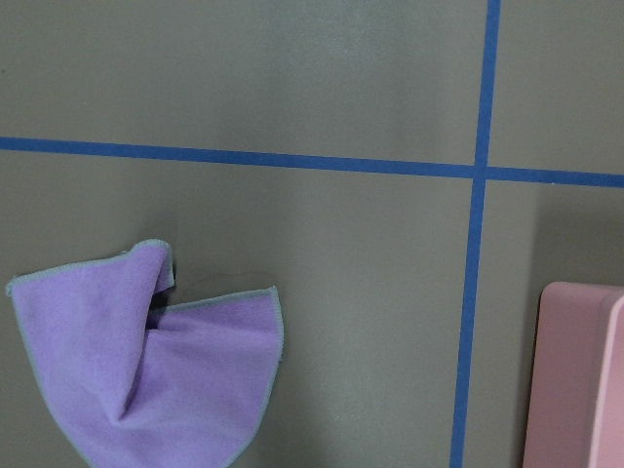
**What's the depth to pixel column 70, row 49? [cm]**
34.6 centimeters

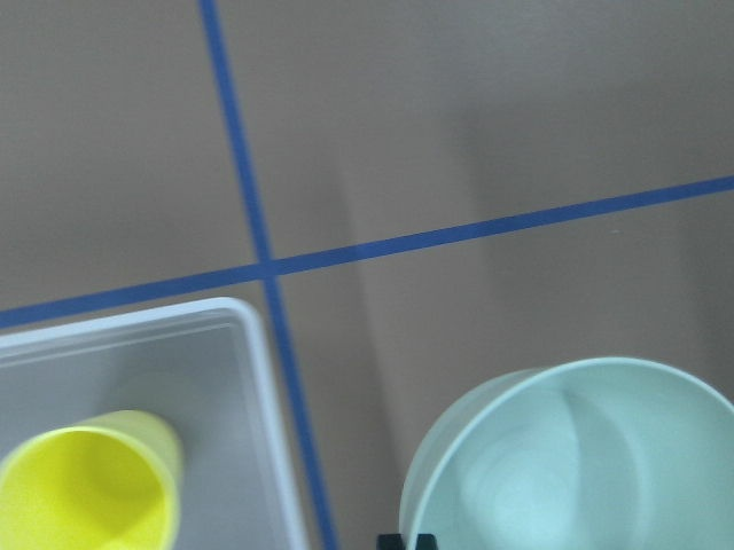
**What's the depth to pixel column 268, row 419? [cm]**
32.6 centimeters

